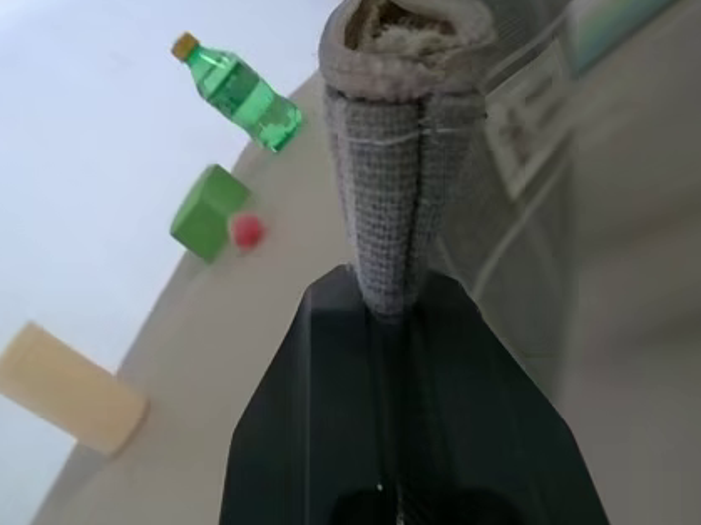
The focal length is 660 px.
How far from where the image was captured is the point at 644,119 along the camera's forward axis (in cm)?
26.3

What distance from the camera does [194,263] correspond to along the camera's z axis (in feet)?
2.438

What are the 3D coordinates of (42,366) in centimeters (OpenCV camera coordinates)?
(-24.6, 8.4, 51.9)

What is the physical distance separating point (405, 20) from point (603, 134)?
22.7 cm

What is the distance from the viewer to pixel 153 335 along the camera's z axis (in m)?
0.689

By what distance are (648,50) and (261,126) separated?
0.505 metres

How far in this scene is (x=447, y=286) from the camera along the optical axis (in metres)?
0.081

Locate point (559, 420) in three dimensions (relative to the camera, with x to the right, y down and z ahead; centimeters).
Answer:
(2.1, 1.6, 6.8)

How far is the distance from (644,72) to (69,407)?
47.6cm

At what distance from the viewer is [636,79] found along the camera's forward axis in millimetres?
284

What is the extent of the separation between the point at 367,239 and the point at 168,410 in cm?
47.1

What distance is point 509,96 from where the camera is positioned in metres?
0.153

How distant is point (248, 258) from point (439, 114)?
0.545m

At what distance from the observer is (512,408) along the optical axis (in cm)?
6.7

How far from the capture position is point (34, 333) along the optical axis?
528 millimetres

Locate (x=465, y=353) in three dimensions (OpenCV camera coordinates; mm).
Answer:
(12, 10, 72)

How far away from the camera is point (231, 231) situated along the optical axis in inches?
23.58

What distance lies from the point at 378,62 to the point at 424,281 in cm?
2.9
